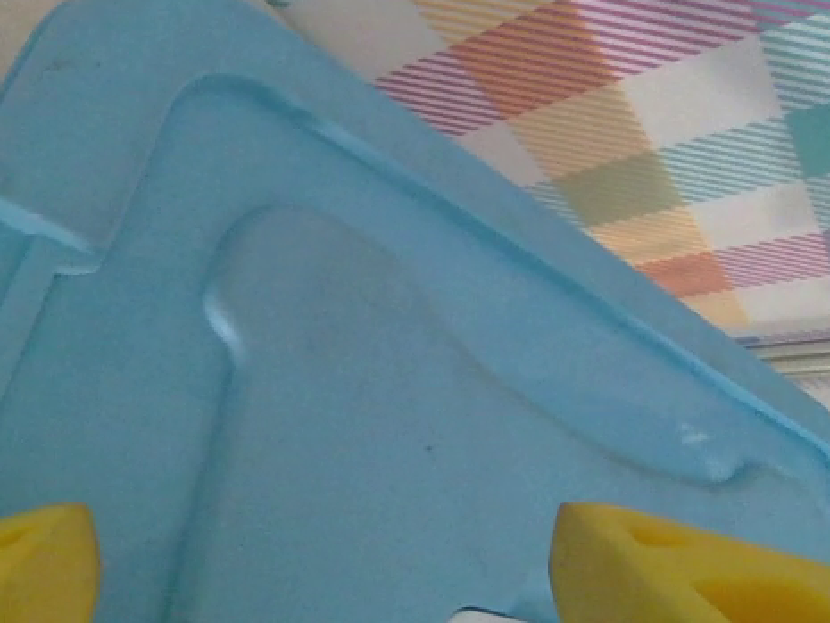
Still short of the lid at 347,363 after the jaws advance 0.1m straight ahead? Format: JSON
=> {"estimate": false}
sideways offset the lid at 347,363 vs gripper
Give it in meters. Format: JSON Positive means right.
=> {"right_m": 0.006}
